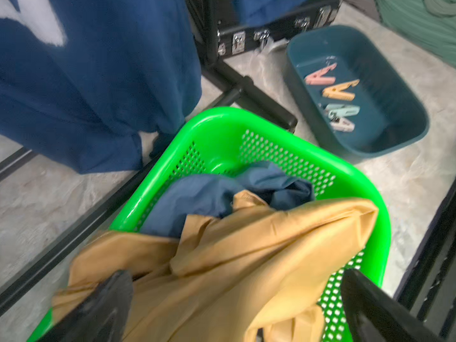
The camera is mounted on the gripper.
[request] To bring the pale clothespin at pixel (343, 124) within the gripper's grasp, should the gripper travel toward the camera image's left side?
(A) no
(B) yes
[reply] A
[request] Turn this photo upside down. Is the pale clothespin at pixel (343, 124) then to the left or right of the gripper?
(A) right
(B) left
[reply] B
